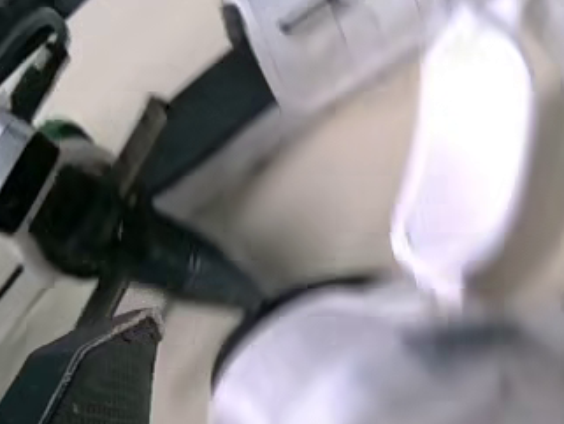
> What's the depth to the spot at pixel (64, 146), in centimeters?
29.4 centimeters.
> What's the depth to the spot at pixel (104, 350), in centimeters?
8.4 centimeters.
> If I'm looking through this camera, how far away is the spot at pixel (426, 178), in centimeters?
22.0 centimeters.
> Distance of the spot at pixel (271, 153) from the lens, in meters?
0.387 meters.
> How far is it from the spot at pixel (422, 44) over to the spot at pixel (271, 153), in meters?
0.101 meters.
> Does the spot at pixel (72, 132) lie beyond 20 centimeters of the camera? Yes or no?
Yes.
